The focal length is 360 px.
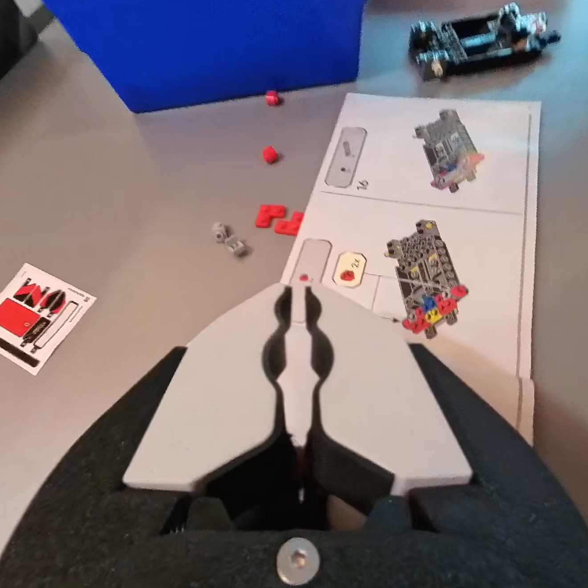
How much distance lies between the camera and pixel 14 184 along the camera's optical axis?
28.7 cm

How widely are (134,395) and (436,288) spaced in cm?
15.5

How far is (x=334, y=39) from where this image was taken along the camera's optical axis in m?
0.254

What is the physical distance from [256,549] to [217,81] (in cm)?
30.7

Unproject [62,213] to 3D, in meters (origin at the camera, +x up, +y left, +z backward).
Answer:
(0.057, 0.166, -0.264)

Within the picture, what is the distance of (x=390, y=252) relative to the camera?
0.662 feet

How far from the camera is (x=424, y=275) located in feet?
0.627

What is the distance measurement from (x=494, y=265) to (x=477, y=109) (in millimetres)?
125

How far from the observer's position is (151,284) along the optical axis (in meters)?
0.219

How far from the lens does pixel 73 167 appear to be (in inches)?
11.27

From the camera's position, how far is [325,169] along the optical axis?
0.241 m

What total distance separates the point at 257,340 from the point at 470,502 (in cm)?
6.0

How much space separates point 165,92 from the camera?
0.288 metres

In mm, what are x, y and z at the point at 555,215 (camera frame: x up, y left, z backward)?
(43, -144, -198)

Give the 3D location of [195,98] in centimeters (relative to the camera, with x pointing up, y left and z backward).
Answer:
(15.3, 7.8, -29.4)

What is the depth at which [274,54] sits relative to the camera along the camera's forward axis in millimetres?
262
